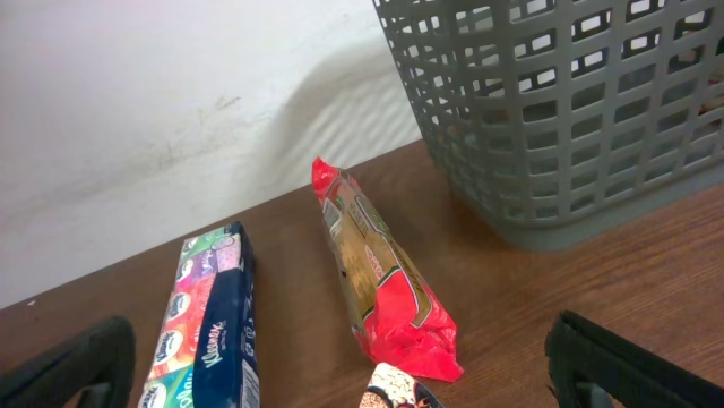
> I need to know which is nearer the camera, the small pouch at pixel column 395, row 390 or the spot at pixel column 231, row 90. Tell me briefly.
Going with the small pouch at pixel column 395, row 390.
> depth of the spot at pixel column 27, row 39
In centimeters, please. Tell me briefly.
Looks like 45.7 centimeters.
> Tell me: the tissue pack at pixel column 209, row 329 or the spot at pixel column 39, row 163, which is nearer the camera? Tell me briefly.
The tissue pack at pixel column 209, row 329 sits closer.
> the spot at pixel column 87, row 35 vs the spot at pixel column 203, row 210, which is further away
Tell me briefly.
The spot at pixel column 203, row 210 is further.
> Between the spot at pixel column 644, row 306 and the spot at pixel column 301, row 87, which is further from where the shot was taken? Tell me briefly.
That's the spot at pixel column 301, row 87.
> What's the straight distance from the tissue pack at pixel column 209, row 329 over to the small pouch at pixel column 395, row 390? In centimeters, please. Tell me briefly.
Straight line: 17.3 centimeters.
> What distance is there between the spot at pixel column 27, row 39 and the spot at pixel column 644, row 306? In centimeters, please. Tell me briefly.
approx 71.2 centimeters
